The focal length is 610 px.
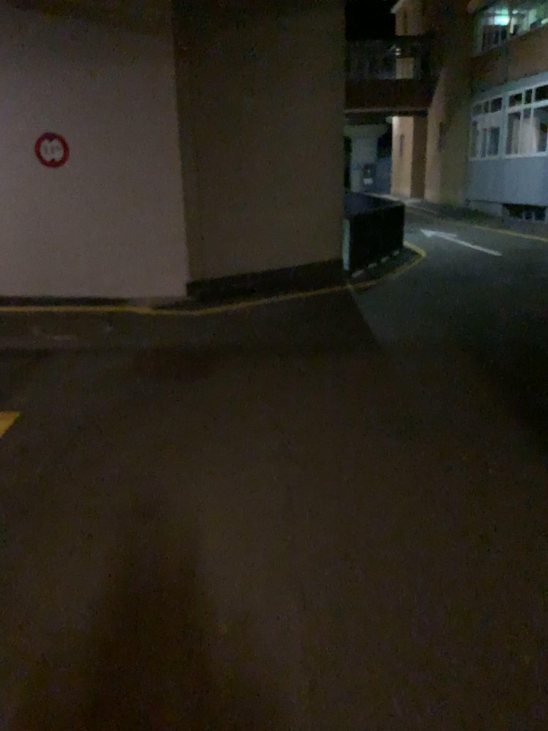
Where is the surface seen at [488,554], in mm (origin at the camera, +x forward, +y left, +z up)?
(2477, -867, -792)

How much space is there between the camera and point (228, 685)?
6.10 ft

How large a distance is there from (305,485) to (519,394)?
1.96 m

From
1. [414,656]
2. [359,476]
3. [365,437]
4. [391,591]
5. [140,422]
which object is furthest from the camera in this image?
[140,422]

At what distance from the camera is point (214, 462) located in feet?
11.0

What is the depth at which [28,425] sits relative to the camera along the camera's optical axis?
3.85 m

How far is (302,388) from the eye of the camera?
4496mm

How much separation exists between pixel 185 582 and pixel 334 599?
0.56 meters

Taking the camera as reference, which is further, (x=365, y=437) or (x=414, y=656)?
(x=365, y=437)

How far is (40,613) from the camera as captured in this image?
7.18ft

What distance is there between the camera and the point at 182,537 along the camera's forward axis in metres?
2.64

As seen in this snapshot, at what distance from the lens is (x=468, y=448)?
11.3 feet

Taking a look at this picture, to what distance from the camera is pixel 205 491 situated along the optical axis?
3.04 m

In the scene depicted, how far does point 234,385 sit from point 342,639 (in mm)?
2689

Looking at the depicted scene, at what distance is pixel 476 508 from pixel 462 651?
93 centimetres

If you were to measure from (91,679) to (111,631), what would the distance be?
0.70ft

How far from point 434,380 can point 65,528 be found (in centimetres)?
286

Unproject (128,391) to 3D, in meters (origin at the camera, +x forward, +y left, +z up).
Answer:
(4.45, 1.05, -0.24)

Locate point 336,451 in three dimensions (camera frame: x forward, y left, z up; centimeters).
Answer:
(346, -36, -53)

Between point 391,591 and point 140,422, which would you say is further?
point 140,422

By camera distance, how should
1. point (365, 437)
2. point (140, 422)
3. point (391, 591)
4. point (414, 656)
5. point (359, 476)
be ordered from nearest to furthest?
point (414, 656) < point (391, 591) < point (359, 476) < point (365, 437) < point (140, 422)

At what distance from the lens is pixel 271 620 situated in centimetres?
214
